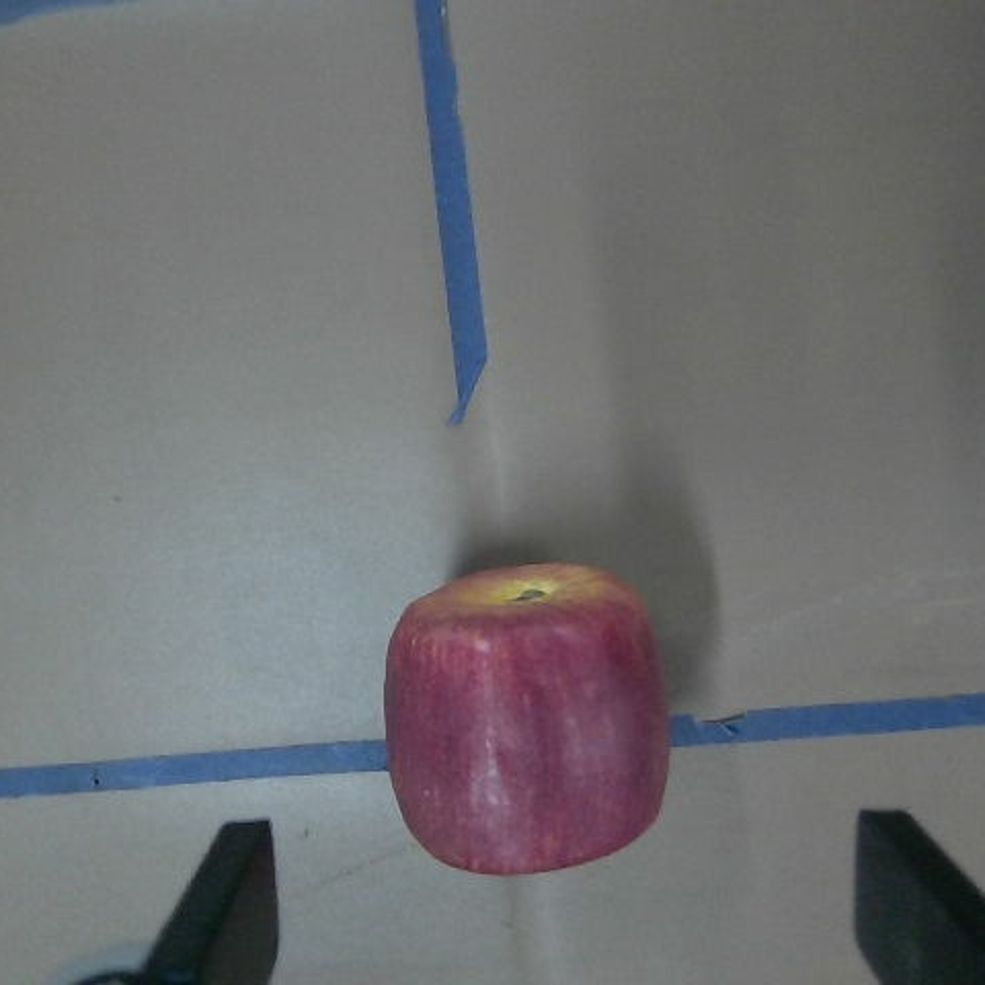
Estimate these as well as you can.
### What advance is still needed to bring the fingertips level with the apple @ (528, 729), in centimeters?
6.8

